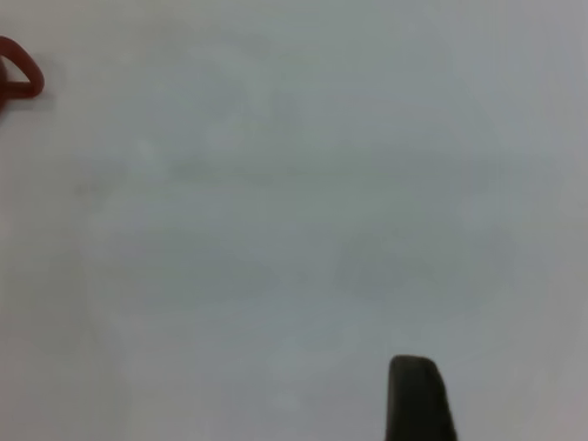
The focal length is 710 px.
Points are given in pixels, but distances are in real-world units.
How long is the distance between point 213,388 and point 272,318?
64mm

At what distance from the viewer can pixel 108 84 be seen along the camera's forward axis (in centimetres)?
61.1

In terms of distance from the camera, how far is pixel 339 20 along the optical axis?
0.648 metres

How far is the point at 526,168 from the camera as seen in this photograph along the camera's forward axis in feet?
1.875

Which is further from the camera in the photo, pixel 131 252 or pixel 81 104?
pixel 81 104

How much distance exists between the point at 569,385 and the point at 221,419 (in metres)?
0.234

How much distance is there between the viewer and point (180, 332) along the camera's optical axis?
1.654ft

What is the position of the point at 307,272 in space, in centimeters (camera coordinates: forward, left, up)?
(52.7, -1.0, -3.8)

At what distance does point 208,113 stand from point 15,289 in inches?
8.10

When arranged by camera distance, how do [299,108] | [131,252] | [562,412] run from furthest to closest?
[299,108]
[131,252]
[562,412]

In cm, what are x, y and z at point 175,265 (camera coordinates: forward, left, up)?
(52.9, 8.7, -3.3)

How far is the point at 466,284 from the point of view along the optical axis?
0.523 meters

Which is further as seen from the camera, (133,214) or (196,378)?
(133,214)

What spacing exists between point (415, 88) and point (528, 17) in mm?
136

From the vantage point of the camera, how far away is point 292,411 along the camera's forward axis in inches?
18.81

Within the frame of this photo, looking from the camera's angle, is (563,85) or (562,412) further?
(563,85)

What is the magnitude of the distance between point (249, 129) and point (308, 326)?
178mm

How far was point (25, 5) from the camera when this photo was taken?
65.5cm

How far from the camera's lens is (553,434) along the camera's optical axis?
472 mm

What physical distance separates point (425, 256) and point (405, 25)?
0.763ft

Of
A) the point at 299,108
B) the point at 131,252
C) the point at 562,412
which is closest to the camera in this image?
the point at 562,412

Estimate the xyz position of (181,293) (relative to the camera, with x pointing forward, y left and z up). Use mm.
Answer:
(518, 81, -53)

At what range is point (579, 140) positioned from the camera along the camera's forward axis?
0.584 m
